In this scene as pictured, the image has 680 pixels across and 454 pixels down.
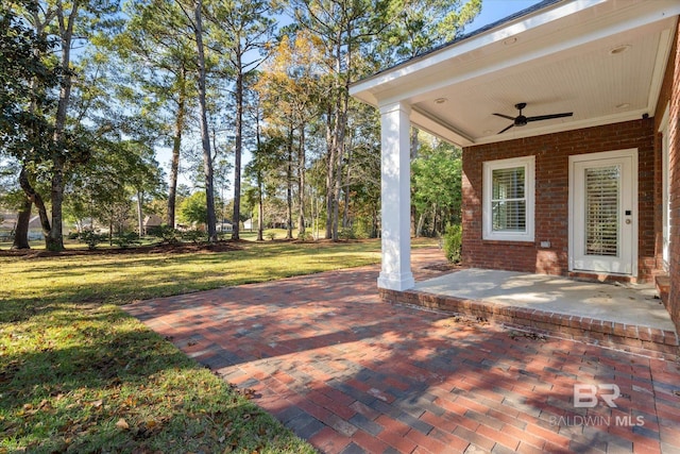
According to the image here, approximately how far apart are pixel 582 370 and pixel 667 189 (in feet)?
8.47

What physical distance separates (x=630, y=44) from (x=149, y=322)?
5551 mm

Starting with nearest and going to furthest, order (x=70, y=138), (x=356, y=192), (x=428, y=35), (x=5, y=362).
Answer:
1. (x=5, y=362)
2. (x=70, y=138)
3. (x=428, y=35)
4. (x=356, y=192)

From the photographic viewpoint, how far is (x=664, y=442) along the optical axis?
5.14 feet

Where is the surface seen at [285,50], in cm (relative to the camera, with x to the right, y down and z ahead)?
(-258, -831, 1479)

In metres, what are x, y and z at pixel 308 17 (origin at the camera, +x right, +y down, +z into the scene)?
(-1.39, -9.25, 13.88)

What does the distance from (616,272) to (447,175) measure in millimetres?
12207

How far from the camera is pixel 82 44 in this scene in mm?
11773

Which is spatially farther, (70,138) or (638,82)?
(70,138)

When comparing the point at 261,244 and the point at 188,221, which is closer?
the point at 261,244

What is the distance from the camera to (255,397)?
6.70 feet

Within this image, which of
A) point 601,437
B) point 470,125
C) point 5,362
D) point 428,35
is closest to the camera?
point 601,437

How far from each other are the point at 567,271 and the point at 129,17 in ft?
54.6

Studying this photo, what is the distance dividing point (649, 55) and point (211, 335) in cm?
509

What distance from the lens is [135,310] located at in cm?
404

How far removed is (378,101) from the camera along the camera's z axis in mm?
4301

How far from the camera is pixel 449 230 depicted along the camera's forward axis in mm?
7730

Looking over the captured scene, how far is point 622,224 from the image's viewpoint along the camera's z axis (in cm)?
470

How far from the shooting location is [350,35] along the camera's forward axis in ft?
45.1

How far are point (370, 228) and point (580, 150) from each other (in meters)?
22.4

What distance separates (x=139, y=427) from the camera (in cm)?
174

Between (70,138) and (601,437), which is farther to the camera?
(70,138)

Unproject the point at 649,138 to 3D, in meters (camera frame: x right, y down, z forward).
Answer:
(4.46, -1.27, 4.52)
